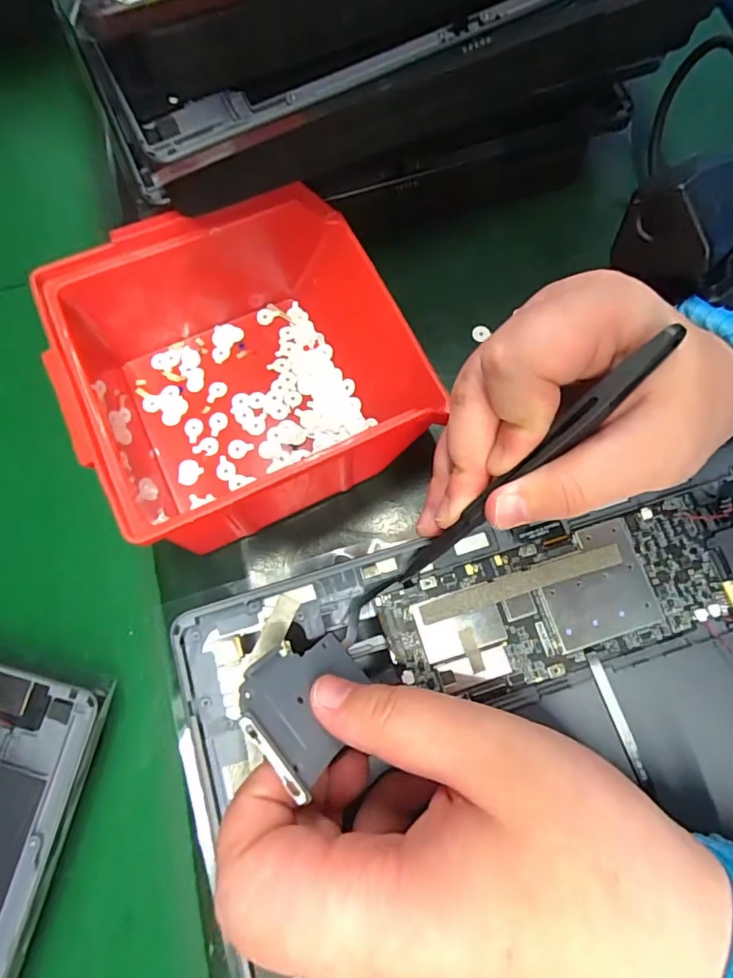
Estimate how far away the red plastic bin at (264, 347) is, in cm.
22.2
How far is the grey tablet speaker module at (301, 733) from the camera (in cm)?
14.7
